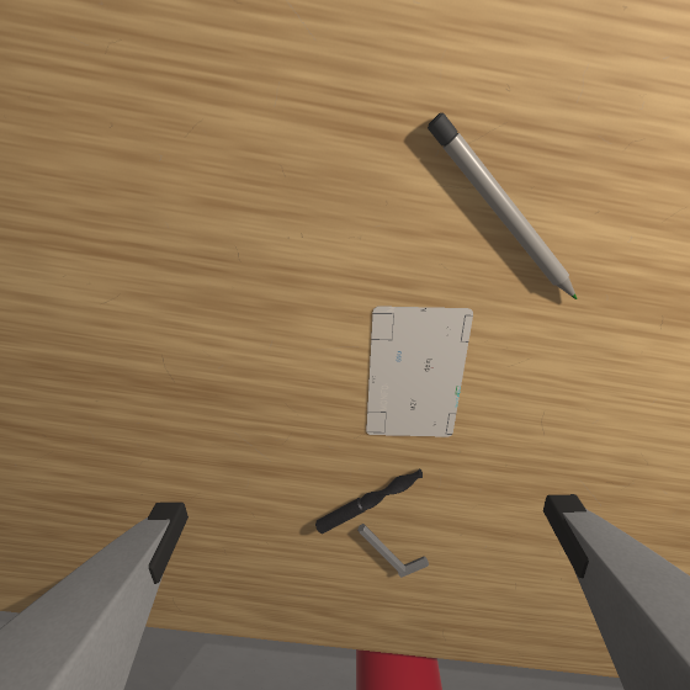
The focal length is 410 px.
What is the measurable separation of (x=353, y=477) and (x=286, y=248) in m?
0.157

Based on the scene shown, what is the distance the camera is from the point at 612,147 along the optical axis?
0.183 m

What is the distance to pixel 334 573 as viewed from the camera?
0.318 m

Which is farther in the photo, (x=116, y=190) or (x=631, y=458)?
(x=631, y=458)

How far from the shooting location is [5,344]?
233mm

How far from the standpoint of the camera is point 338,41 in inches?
6.60

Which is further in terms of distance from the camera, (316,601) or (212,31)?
(316,601)

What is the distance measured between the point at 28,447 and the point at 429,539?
28.1 cm

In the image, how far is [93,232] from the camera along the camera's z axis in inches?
8.02

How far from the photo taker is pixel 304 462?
26.8 cm

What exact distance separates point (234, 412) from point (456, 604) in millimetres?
247

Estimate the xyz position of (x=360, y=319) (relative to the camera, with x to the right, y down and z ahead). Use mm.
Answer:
(8, -14, 223)

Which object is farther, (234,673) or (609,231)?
(234,673)

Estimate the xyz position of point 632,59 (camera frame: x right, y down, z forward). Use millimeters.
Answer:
(119, -118, 169)

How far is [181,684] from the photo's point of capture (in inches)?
62.13

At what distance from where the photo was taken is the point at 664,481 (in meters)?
0.271

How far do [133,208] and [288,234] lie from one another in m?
0.076
